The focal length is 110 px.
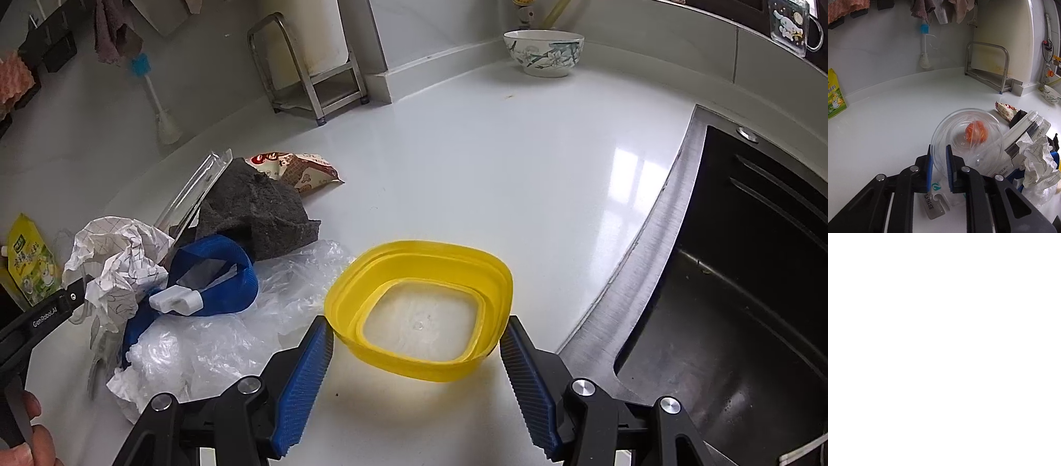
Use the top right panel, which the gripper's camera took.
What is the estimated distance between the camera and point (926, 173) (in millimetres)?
75

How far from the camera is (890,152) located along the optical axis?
0.564 feet

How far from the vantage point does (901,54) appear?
1.074ft

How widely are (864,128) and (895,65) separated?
248 millimetres

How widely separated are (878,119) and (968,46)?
1.447 ft

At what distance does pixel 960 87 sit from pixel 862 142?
34.2 centimetres

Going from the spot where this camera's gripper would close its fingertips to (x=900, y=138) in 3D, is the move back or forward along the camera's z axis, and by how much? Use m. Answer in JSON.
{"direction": "forward", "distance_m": 0.069}

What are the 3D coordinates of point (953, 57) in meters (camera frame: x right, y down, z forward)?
(0.041, -0.254, 0.425)

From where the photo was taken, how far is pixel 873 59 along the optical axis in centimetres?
28.4

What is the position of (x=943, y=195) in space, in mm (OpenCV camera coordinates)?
(-1, 101, 115)

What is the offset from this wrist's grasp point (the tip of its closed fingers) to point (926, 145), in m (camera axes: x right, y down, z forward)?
(-0.027, 0.013, 0.058)

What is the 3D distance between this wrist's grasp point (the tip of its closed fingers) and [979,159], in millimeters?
60

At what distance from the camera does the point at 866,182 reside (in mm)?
120

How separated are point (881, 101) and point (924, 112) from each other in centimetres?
17.0

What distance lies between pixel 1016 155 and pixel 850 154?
0.299m

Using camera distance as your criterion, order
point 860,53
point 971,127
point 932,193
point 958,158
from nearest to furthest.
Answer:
point 958,158 < point 932,193 < point 971,127 < point 860,53

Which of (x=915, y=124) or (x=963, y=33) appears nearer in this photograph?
(x=915, y=124)

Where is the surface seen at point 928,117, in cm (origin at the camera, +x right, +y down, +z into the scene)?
(-3.6, 0.3, 24.8)

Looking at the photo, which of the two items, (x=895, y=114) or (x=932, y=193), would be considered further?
(x=895, y=114)

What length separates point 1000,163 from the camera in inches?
5.00

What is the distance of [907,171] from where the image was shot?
7.1 centimetres

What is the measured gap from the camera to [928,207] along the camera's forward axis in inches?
4.00

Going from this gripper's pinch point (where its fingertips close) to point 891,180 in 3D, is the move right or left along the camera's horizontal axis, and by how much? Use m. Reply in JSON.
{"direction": "left", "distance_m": 0.034}

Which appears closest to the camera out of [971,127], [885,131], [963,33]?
[971,127]

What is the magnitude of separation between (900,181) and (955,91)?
0.323 metres

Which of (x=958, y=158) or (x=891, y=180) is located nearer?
(x=891, y=180)

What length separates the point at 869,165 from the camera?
0.474 ft
